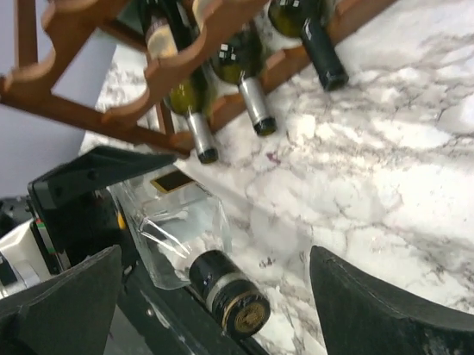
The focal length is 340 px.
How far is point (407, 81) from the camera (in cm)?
34.0
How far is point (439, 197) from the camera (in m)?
0.309
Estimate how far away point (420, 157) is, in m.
0.324
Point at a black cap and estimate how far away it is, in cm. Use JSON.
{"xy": [231, 299], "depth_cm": 17.7}
